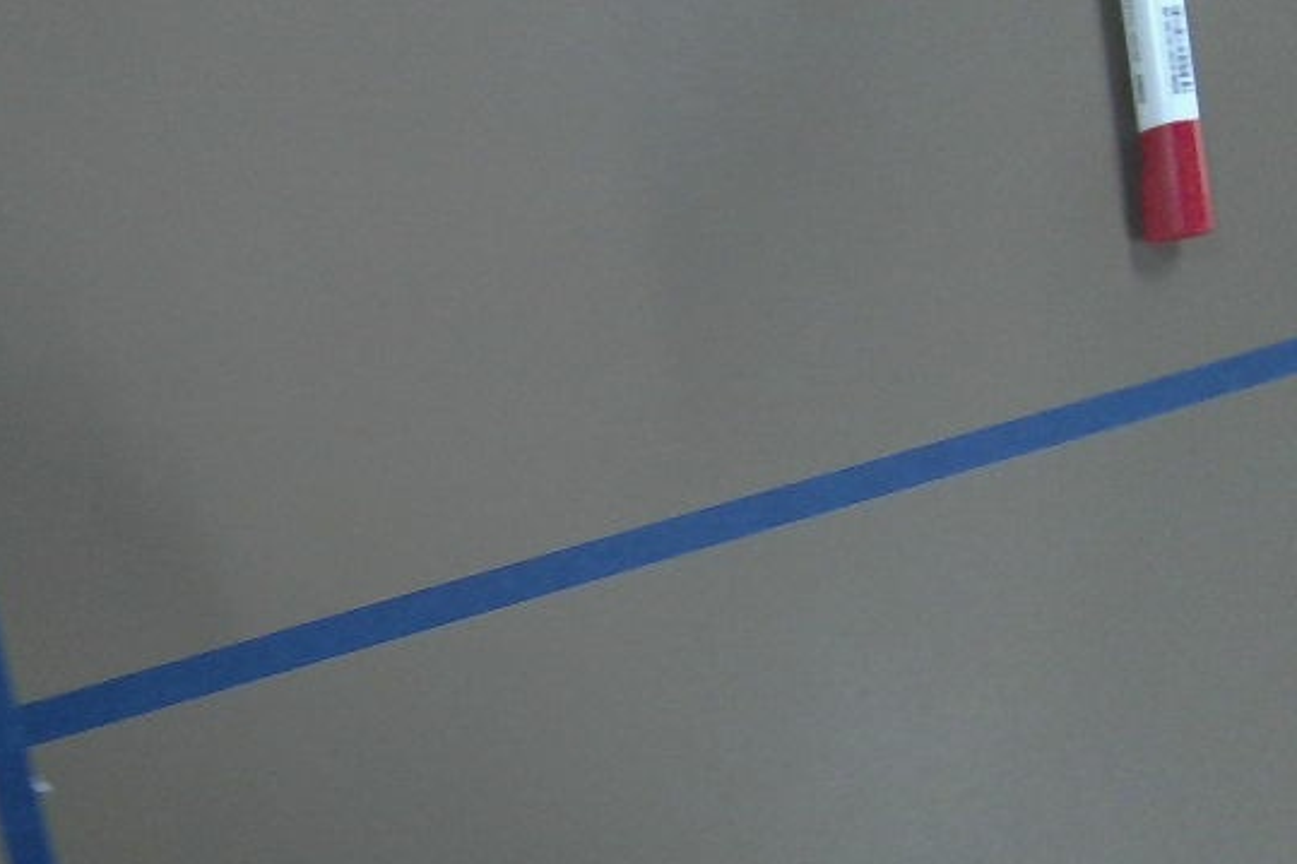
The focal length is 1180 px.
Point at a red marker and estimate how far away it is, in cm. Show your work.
Pixel: (1177, 188)
Opposite edges: (1132, 62), (1192, 56)
Apparent size = √((1192 - 1132)² + (62 - 56)²) = 60 px
Actual size ≈ 1.8 cm
Depth = focal length · actual size / apparent size = 1180 · 1.8 / 60 = 35.4 cm
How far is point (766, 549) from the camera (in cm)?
31.5
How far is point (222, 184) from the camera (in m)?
0.293
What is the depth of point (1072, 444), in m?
0.332
